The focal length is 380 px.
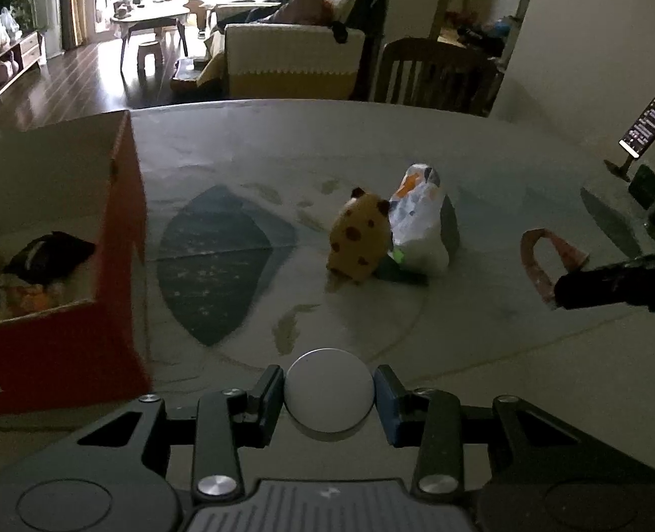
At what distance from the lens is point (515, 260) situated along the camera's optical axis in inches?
14.66

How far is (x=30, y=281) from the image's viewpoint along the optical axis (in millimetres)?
231

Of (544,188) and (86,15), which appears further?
(86,15)

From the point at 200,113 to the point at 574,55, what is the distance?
1017mm

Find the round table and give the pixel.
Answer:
[484, 351]

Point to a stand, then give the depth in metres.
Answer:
(620, 168), 0.669 metres

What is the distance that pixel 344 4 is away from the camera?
1.647 metres

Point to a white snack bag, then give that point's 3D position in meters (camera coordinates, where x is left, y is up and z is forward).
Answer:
(421,225), at (-0.075, 0.033, 0.296)

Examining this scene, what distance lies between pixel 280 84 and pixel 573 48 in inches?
55.18

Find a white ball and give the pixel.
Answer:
[330, 391]

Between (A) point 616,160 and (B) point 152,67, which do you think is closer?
(A) point 616,160

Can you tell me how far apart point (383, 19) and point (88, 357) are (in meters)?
2.161

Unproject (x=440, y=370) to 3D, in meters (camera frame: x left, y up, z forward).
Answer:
(-0.086, -0.079, 0.270)

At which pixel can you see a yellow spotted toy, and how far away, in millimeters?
(360,243), 283 millimeters

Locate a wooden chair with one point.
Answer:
(433, 74)

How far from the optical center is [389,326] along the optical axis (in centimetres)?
29.2

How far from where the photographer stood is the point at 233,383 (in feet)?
0.788

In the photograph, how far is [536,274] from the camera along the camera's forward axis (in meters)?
0.188

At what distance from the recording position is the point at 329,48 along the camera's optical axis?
1686 millimetres

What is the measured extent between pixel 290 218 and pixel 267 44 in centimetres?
162.7

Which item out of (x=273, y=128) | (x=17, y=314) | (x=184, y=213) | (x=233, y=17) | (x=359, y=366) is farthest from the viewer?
(x=233, y=17)

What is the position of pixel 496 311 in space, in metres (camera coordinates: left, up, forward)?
(-0.154, -0.040, 0.319)

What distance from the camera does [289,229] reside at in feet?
1.156
